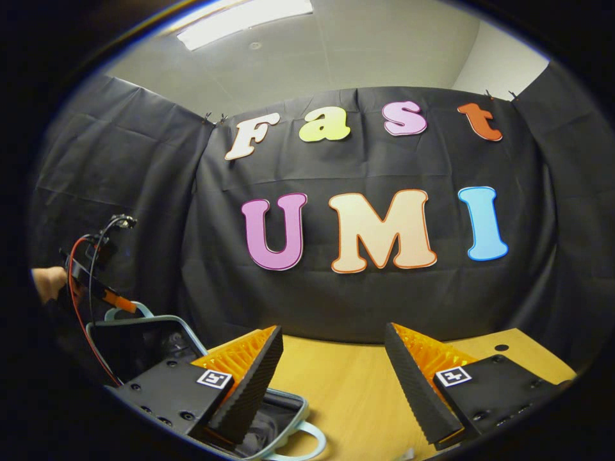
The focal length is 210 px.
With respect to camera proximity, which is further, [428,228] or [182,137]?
[182,137]

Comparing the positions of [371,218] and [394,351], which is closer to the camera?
[394,351]

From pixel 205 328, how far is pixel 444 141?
1502 mm

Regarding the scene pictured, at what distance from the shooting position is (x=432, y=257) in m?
0.589

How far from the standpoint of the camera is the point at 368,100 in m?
0.780

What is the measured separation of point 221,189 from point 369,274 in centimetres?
79.4

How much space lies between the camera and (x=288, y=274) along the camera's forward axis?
742mm

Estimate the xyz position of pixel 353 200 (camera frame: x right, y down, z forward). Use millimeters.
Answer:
(160, -123, 702)

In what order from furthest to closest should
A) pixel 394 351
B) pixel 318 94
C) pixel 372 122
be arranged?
pixel 318 94 > pixel 372 122 > pixel 394 351

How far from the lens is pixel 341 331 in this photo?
2.166 feet

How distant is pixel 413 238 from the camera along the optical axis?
2.040ft

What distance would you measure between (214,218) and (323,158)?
22.62 inches

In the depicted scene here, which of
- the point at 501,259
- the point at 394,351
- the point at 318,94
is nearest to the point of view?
the point at 394,351

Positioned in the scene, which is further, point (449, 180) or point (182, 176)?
point (182, 176)

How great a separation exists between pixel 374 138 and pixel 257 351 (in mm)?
876

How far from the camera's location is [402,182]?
664mm

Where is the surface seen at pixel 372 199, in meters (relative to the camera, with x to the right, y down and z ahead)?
(0.227, -0.126, 0.689)

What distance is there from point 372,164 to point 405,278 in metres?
0.490

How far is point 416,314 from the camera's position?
574 mm

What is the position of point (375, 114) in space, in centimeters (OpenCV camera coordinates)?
(28.7, -60.6, 75.4)

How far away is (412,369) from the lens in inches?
2.81

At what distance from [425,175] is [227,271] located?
91.8cm

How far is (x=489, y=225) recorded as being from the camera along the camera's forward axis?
1.700 feet
